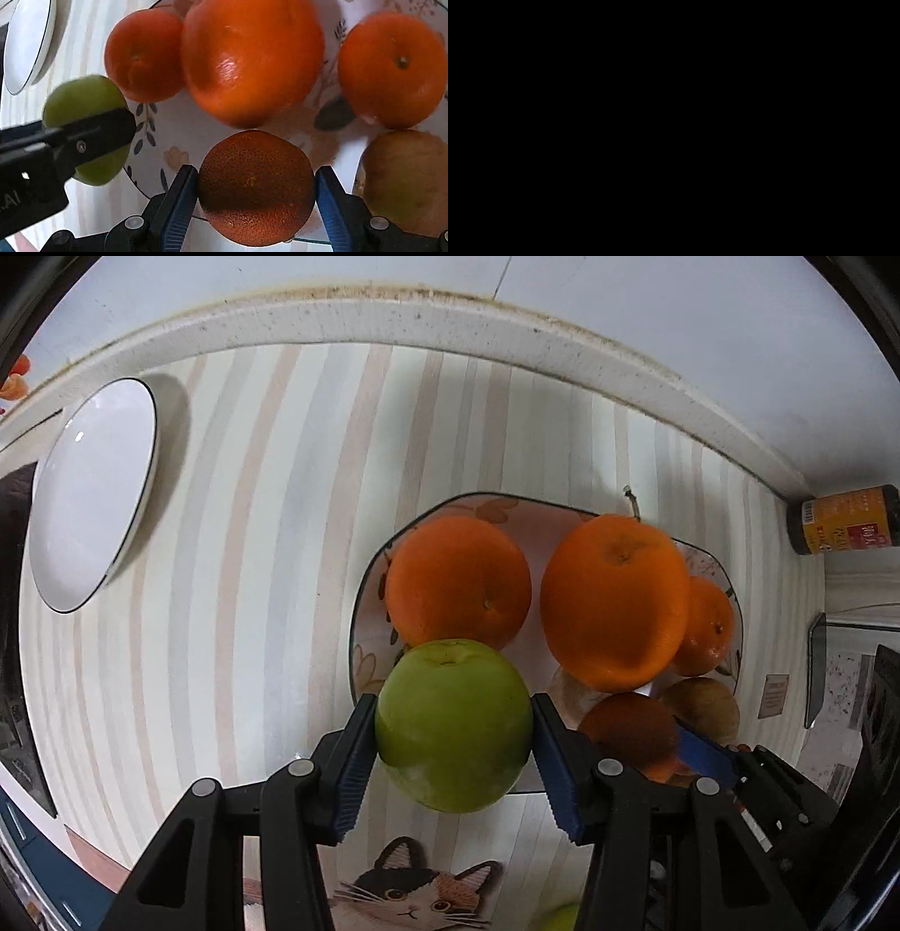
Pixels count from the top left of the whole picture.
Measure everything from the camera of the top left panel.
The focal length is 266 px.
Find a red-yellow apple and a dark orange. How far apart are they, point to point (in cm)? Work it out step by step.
Red-yellow apple: pixel (413, 180), depth ≈ 9.3 cm
Dark orange: pixel (256, 187), depth ≈ 9.6 cm
Difference in the image plane ≈ 6.5 cm
Depth difference = 9.6 − 9.3 = 0.3 cm
Total distance = √(difference in the image plane² + depth difference²) = √(6.5² + 0.3²) = 6.5 cm
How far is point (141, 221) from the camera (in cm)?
7.0
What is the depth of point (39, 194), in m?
0.053
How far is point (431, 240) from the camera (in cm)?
6.1
